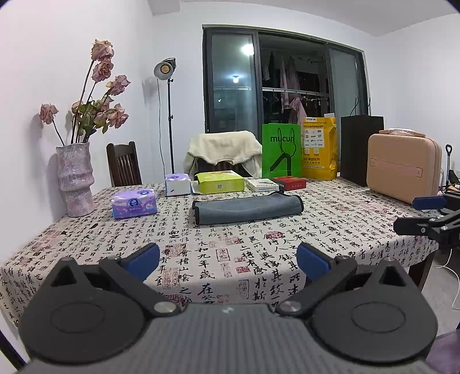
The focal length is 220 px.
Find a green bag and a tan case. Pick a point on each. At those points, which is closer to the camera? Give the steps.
Green bag: at (281, 154), depth ≈ 96.0 cm
Tan case: at (404, 171), depth ≈ 55.2 cm
Comparison: 55.2 < 96.0
Closer: tan case
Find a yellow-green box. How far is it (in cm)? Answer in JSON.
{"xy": [220, 182], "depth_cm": 81.6}
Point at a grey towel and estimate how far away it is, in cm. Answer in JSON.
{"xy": [247, 209], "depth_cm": 55.1}
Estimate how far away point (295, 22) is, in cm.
207.0
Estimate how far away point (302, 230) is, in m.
0.478
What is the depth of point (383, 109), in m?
2.498
